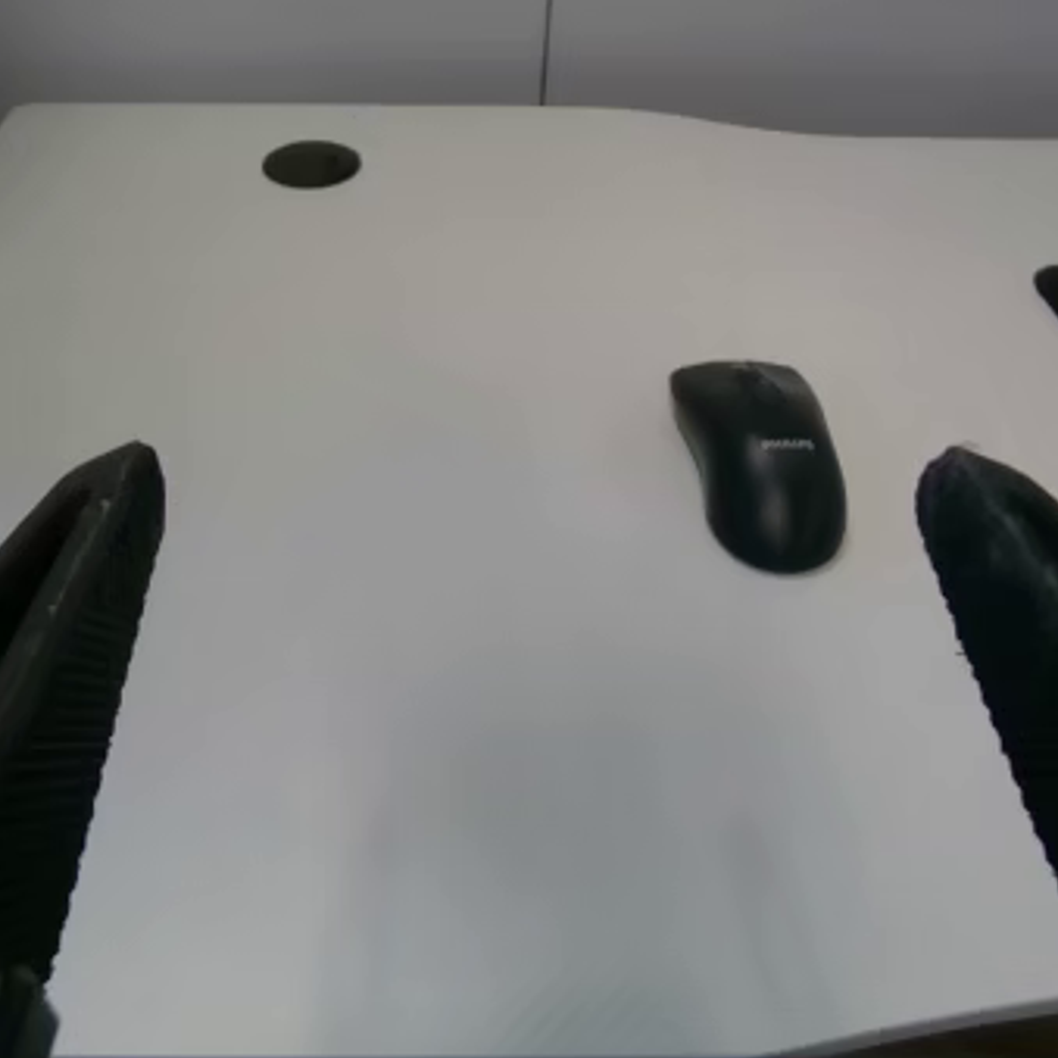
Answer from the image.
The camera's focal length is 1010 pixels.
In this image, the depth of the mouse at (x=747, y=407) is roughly 0.41 m.
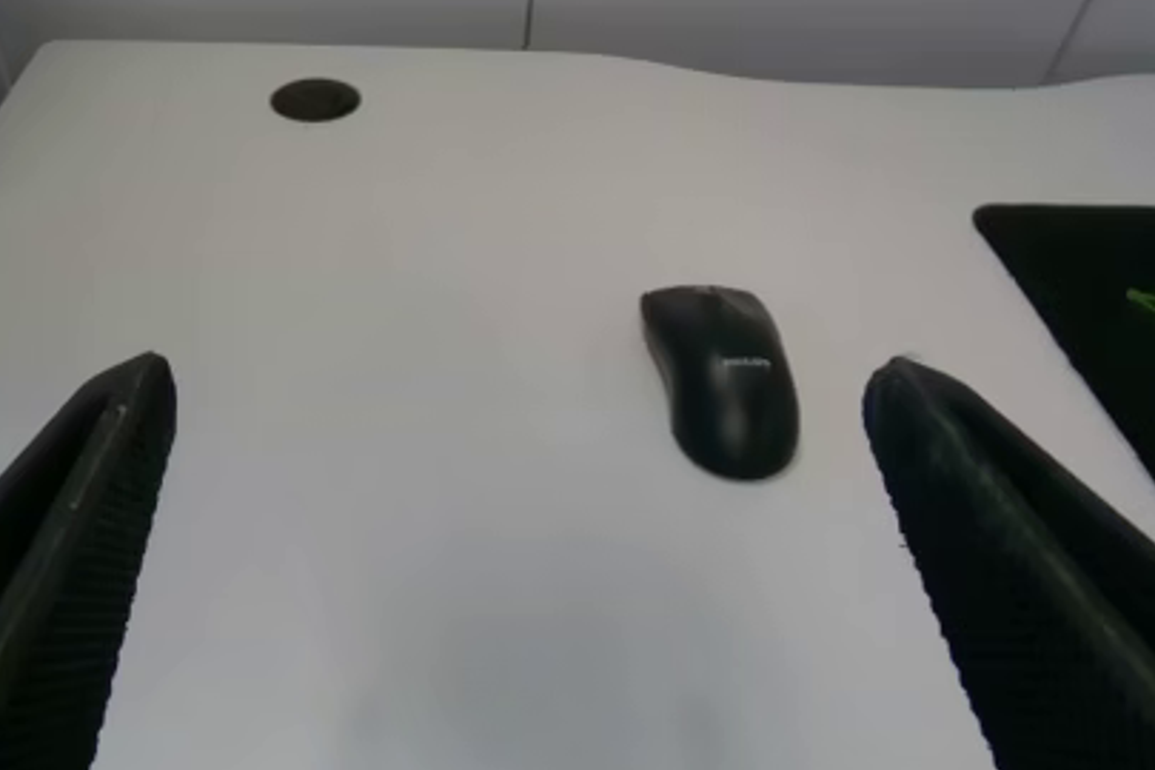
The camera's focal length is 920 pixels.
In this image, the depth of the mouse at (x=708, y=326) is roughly 0.41 m.
